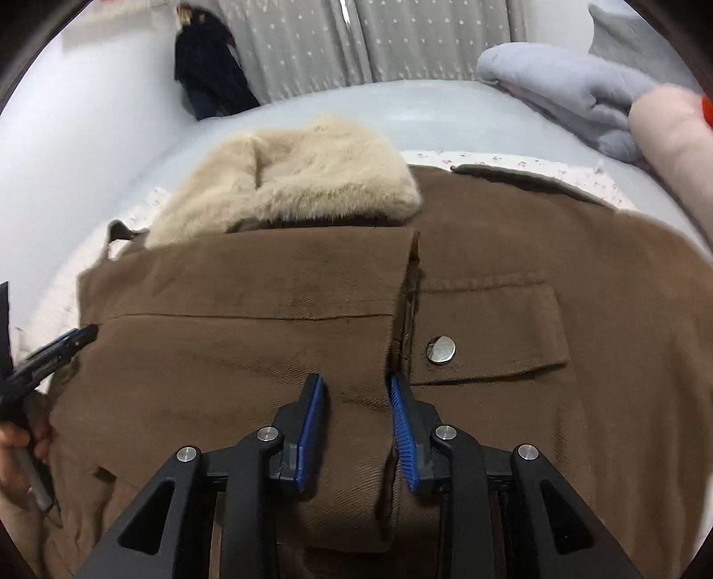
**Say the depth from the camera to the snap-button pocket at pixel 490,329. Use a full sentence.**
From the lens, the snap-button pocket at pixel 490,329 is about 4.6 inches away.

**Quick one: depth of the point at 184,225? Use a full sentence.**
Relative to the camera, the point at 184,225 sits at a depth of 7.1 inches.

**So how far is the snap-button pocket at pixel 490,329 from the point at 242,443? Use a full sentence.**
The point at 242,443 lies at a distance from the snap-button pocket at pixel 490,329 of about 4.4 inches.

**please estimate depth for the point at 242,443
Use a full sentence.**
The distance between the camera and the point at 242,443 comes out to 2.6 inches.

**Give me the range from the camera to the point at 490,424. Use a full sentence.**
The range from the camera to the point at 490,424 is 3.7 inches.

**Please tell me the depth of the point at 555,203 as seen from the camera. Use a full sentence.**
From the lens, the point at 555,203 is about 6.8 inches away.

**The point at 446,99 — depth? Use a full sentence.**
The z-distance from the camera to the point at 446,99 is 20.4 inches.

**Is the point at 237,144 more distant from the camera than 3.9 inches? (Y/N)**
Y

